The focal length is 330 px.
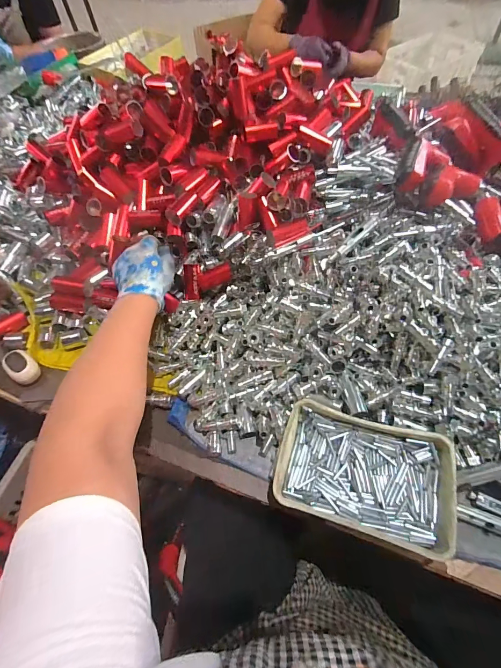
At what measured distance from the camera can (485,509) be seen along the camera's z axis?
1.316ft

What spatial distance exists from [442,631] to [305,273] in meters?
0.576

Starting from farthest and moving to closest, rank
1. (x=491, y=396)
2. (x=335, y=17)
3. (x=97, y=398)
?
(x=335, y=17)
(x=491, y=396)
(x=97, y=398)

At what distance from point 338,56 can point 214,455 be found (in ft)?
4.178

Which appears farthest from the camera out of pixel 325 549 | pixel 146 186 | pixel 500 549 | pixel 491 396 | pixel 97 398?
pixel 325 549

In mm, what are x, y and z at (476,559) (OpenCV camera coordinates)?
(264, 264, 387)

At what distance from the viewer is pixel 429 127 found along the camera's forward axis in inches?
24.19

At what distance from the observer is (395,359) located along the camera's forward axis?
460mm

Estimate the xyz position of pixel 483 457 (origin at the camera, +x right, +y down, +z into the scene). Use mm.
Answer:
(298, 158, 422)

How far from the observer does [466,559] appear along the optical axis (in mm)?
389

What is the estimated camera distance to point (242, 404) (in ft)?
1.568

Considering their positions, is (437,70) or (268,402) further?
(437,70)

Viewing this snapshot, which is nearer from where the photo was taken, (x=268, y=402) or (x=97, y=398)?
(x=97, y=398)

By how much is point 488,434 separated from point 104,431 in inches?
18.04

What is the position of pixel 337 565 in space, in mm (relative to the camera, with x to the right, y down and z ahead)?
(195, 520, 748)

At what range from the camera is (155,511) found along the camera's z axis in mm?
837

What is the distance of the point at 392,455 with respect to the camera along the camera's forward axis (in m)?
0.438

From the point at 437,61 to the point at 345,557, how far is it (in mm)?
2750

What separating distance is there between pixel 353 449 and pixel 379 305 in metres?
0.196

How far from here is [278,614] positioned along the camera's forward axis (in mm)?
472

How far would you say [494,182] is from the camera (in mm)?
539

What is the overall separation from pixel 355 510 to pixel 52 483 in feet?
1.080
